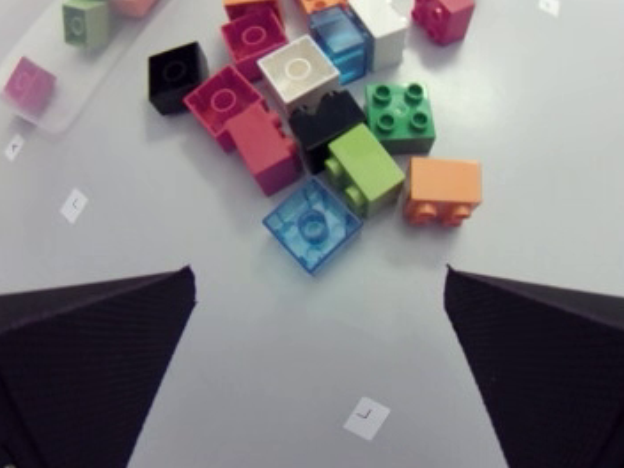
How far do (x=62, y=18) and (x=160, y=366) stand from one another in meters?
0.195

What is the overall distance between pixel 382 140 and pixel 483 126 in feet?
0.207

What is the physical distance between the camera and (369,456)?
17.1 cm

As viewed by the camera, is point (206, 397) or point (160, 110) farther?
point (160, 110)

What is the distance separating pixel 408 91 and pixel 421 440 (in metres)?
0.171

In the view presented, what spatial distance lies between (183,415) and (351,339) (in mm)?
94

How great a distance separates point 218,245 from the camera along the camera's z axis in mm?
199

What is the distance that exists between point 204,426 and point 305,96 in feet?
0.565

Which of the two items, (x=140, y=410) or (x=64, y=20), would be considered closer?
(x=140, y=410)

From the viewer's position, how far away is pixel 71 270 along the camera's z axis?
20.4cm

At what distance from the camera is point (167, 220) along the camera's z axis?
0.670ft

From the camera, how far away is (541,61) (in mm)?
203

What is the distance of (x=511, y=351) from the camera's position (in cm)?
7.5

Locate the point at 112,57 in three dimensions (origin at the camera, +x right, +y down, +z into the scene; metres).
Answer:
(-0.133, -0.111, 0.222)

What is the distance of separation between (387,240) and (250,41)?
0.131 m

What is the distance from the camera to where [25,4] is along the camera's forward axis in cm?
13.8

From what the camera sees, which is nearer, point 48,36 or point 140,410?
point 140,410

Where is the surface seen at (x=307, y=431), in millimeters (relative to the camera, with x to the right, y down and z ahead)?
(-2, 95, 176)

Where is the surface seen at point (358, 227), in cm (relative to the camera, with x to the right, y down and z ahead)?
(2.0, -0.2, 17.1)

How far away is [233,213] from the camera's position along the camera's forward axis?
20.1cm

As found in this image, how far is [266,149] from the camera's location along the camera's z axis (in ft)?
0.568
